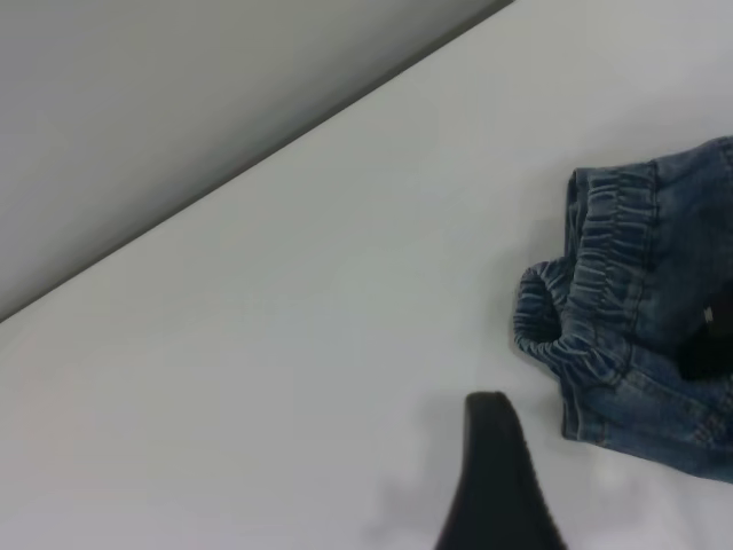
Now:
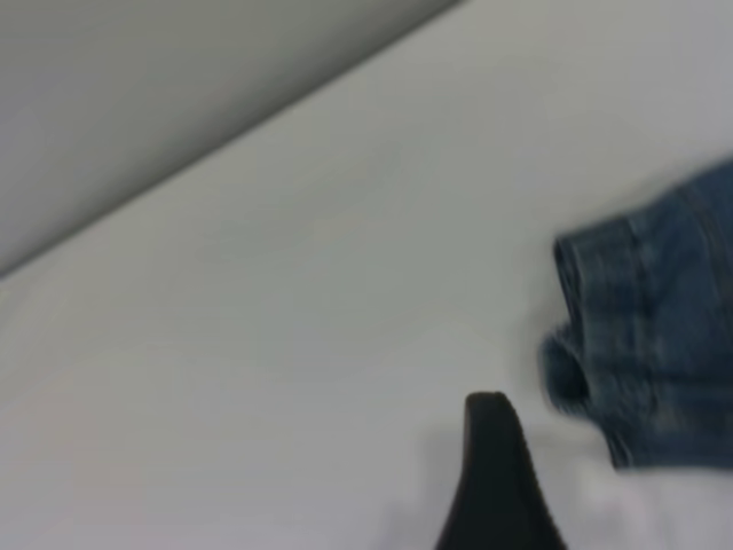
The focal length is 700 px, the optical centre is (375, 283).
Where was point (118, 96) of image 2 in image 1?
[58, 122]
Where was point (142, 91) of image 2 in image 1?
[86, 115]
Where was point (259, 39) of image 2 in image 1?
[223, 53]
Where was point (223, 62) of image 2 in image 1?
[182, 80]
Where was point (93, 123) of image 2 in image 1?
[30, 153]
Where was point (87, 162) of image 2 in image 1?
[28, 195]
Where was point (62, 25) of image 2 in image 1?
out of view
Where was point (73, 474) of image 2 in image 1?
out of view
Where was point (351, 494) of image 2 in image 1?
out of view
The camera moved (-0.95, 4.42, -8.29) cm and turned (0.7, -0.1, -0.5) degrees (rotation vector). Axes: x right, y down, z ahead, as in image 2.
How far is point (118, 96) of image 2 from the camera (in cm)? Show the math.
Match in image 1: (58, 122)
Lens distortion: small
With the camera's turn undone = (58, 122) rotated by (-0.7, 0.1, 0.5) degrees = (62, 128)
Shift in x = 62 − 118 = -56 px
Pixels from centre = 62 − 375 = -313 px
Depth = (focal length × move right − pixels from centre × move ahead) ÷ shift = (700 × (-0.95) − (-313) × (-8.29)) ÷ (-56) = (-665 − 2594.77) ÷ (-56) = -3259.77 ÷ (-56) = 58.2 cm
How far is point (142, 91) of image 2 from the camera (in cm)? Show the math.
Match in image 1: (86, 115)
Lens distortion: small
With the camera's turn undone = (86, 115) rotated by (-0.7, 0.1, 0.5) degrees = (90, 122)
Shift in x = 90 − 142 = -52 px
Pixels from centre = 90 − 375 = -285 px
Depth = (focal length × move right − pixels from centre × move ahead) ÷ shift = (700 × (-0.95) − (-285) × (-8.29)) ÷ (-52) = (-665 − 2362.65) ÷ (-52) = -3027.65 ÷ (-52) = 58.2 cm
